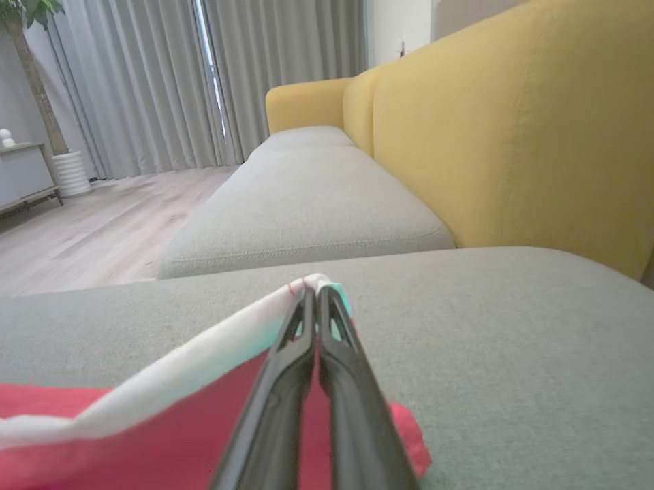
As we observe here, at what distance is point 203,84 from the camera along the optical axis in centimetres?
336.4

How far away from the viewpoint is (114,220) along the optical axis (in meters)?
2.074

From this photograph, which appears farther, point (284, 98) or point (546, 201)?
point (284, 98)

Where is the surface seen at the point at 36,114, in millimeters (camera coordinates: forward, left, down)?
(2863, 2559, -1157)

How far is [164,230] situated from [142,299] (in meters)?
1.610

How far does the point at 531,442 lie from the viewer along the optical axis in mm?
183

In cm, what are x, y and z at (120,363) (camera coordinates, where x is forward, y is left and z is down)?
(25.9, 16.9, 9.7)

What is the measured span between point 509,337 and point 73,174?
11.609ft

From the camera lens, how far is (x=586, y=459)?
6.77 inches

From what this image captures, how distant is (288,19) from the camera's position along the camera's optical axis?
3.216 meters

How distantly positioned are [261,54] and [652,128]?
11.290ft

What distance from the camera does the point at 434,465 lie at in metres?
0.174

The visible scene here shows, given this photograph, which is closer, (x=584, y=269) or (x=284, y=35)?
(x=584, y=269)

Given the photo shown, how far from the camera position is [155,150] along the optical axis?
139.44 inches

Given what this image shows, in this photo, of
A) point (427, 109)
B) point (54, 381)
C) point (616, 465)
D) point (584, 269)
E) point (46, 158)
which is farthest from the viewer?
point (46, 158)

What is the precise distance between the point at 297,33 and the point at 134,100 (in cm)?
173.4

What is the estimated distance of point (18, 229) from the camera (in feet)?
6.913

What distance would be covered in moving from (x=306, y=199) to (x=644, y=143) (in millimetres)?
552

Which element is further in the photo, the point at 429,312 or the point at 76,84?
the point at 76,84

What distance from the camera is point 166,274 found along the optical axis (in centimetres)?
58.4

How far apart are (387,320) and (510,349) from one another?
0.096 m

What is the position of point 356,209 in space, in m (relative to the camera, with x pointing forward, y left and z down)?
(0.662, -0.057, -0.067)

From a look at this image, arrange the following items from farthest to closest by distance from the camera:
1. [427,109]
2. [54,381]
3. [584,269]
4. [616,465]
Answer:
1. [427,109]
2. [584,269]
3. [54,381]
4. [616,465]
